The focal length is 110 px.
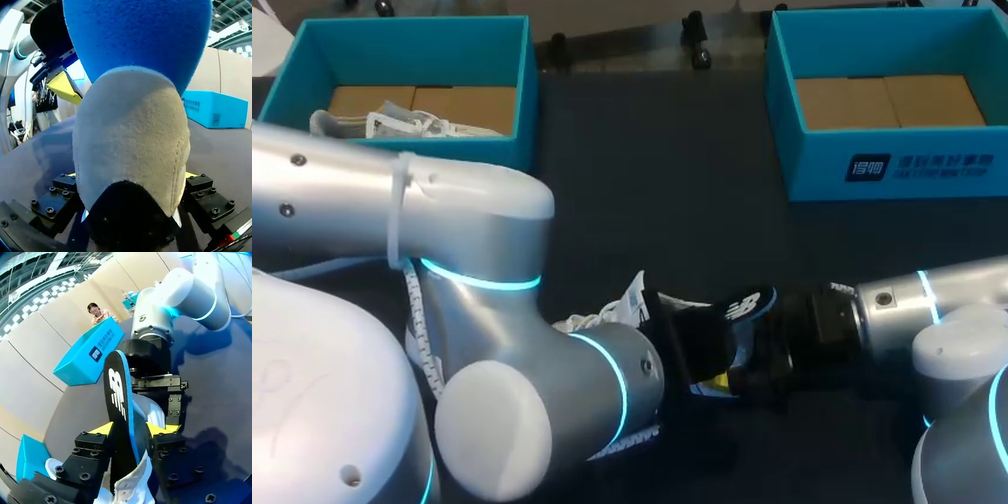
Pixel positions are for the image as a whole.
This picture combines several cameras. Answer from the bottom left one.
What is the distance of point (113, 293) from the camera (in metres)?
1.941

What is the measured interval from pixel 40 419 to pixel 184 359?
1919 mm

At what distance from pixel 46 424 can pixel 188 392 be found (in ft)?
6.334

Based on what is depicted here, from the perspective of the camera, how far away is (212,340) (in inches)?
9.49

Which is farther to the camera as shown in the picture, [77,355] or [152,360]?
[77,355]

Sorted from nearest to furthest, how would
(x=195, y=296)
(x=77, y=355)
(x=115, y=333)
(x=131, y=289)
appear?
1. (x=195, y=296)
2. (x=77, y=355)
3. (x=115, y=333)
4. (x=131, y=289)

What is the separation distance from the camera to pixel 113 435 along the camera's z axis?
0.335 ft

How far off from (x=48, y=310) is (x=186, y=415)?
2.463 m

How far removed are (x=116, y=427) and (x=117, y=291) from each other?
259.5 centimetres

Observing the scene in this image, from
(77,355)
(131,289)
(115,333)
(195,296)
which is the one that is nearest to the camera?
(195,296)

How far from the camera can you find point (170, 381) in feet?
0.522

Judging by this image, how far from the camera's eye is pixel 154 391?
0.189m

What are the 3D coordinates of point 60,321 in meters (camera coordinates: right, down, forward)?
(-1.300, -1.118, 1.687)

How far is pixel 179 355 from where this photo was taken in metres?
0.285

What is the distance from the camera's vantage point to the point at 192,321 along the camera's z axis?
0.352 m

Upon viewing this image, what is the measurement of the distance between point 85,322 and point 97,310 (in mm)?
706

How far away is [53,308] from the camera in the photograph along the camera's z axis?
1.531 meters

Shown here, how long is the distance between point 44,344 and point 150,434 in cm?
206.7

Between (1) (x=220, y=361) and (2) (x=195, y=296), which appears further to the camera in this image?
(1) (x=220, y=361)

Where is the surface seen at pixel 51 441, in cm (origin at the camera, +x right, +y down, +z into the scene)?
(-37.3, 30.7, 38.8)

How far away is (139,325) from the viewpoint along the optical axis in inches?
8.04

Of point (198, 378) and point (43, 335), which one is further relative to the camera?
point (43, 335)

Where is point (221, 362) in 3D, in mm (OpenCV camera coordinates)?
(228, -39, 190)
